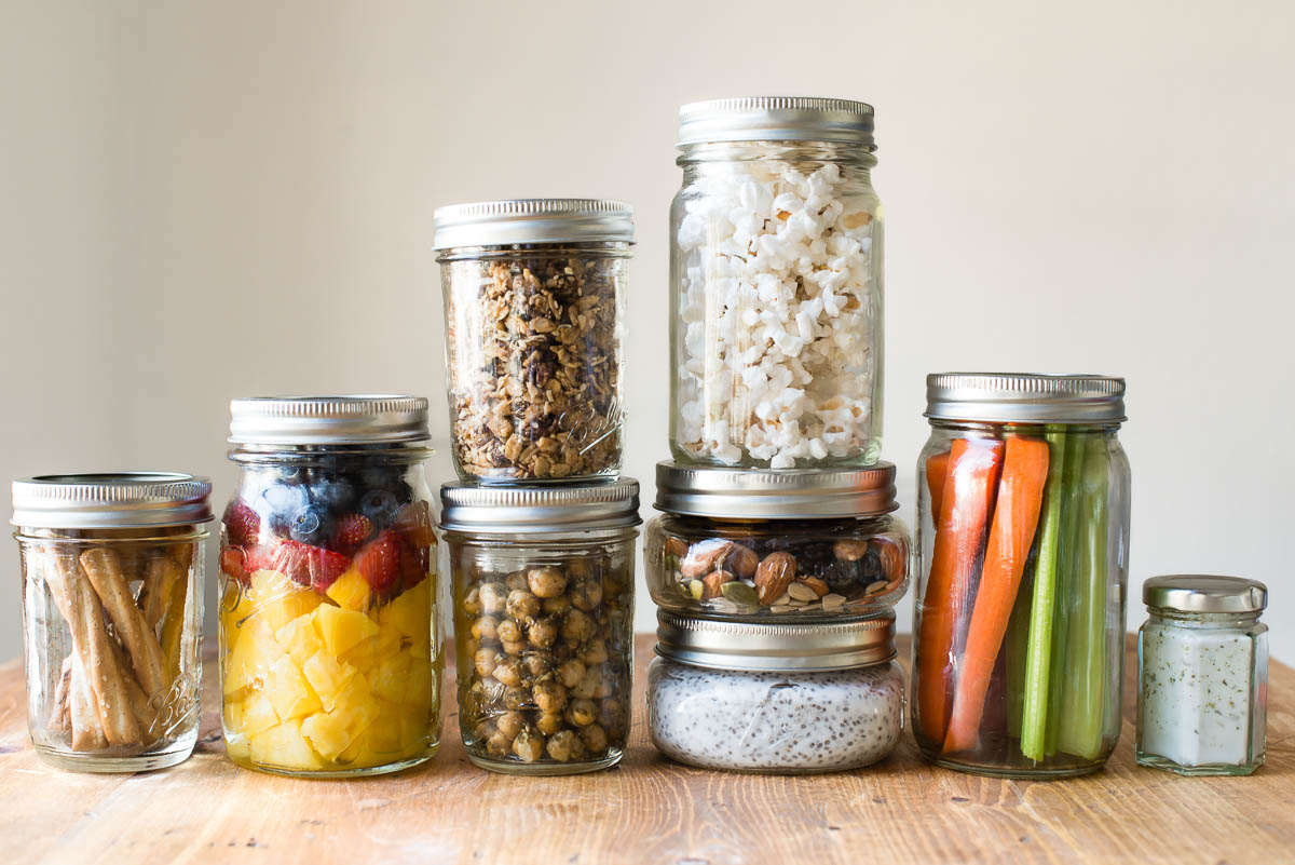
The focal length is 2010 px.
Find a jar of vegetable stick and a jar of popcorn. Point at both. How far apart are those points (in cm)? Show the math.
Jar of vegetable stick: pixel (1021, 576), depth ~ 71.8 cm
Jar of popcorn: pixel (777, 286), depth ~ 72.2 cm
Difference in the image plane ~ 13.5 cm
Depth difference = 72.2 - 71.8 = 0.4 cm
Distance = sqrt(difference in the image plane**2 + depth difference**2) = sqrt(13.5**2 + 0.4**2) = 13.5 cm
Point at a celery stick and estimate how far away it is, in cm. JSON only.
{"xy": [1041, 605], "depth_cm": 71.6}
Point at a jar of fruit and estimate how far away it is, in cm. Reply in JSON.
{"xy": [329, 588], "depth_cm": 70.9}
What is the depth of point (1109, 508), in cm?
72.3
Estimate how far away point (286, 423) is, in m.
0.715
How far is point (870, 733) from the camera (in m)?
0.733
